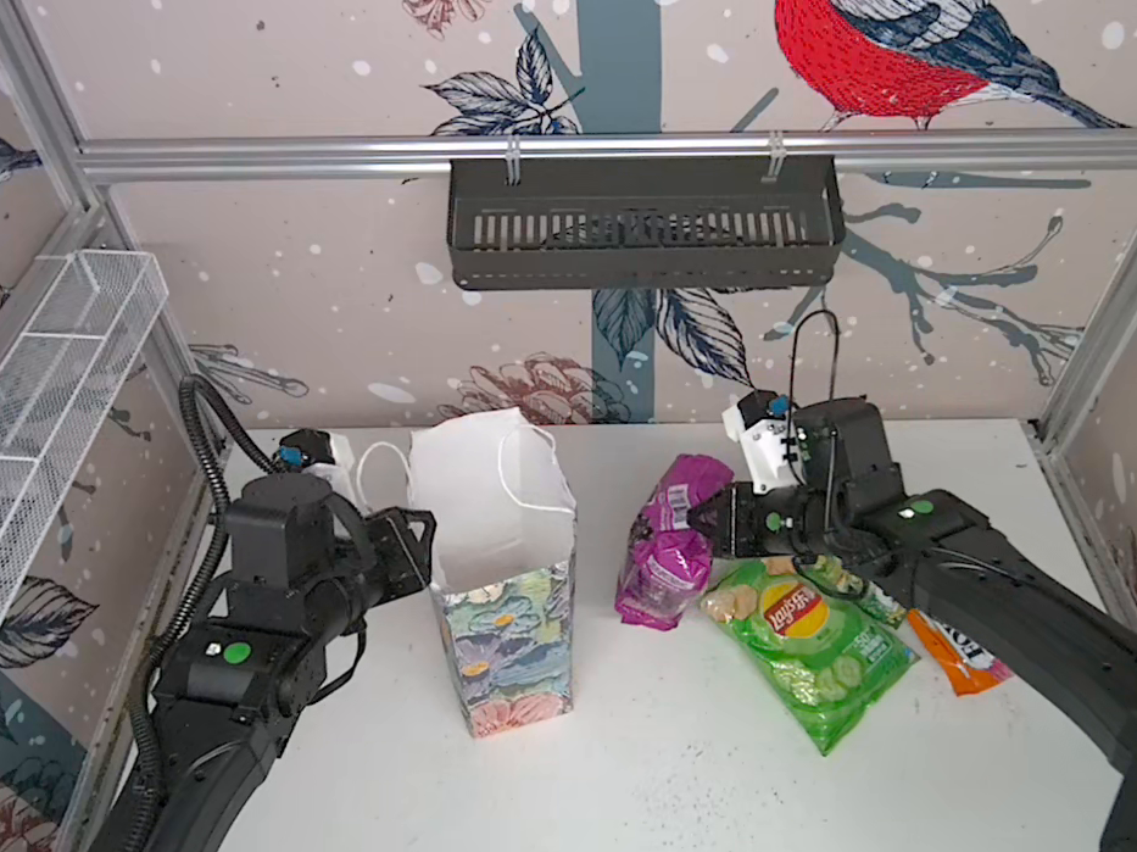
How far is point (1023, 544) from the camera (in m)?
1.115
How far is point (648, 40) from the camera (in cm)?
89.6
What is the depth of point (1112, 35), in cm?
87.9
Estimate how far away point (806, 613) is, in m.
0.969
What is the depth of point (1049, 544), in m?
1.122
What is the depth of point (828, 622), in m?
0.962
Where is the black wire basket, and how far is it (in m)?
(563, 222), 1.080 m
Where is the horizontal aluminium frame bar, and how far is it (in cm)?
(96, 145), 94.6 cm
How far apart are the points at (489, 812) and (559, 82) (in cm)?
75.9
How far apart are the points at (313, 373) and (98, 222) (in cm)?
31.2
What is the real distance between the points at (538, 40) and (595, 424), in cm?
51.3
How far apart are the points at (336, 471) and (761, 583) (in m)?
0.499
